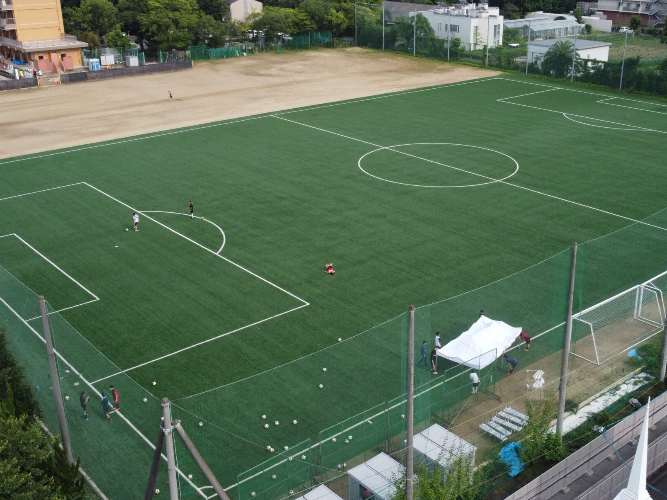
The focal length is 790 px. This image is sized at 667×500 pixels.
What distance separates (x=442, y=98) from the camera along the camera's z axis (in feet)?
214

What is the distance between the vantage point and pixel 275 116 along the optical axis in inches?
2377

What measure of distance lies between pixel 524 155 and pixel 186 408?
3623cm

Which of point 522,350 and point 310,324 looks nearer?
point 522,350

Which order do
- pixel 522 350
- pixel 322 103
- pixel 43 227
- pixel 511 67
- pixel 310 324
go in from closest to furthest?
pixel 522 350
pixel 310 324
pixel 43 227
pixel 322 103
pixel 511 67

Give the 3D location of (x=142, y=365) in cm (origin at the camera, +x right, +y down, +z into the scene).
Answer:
(-621, 376, 2619)

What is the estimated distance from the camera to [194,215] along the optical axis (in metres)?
39.5

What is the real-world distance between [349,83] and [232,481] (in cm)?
5673

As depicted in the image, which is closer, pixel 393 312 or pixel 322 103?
pixel 393 312

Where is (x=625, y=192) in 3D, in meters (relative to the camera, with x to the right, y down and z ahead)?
(15.52, -3.08, 41.26)

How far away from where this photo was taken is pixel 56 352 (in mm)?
21384

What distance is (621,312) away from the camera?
73.5 ft

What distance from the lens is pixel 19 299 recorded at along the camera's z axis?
79.6 feet

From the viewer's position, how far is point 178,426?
43.8 ft

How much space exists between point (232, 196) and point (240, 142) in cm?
1178

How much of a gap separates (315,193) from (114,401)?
23584 mm

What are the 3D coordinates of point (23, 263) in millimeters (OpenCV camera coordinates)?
(-13217, 575, 34534)

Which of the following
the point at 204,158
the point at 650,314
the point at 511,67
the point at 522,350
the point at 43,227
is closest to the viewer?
the point at 522,350

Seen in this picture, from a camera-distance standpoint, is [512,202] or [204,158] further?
[204,158]

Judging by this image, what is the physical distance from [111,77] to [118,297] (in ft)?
166

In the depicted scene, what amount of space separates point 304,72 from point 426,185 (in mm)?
37824

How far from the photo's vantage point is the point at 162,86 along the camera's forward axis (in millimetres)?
72344

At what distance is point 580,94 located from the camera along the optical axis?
214 ft
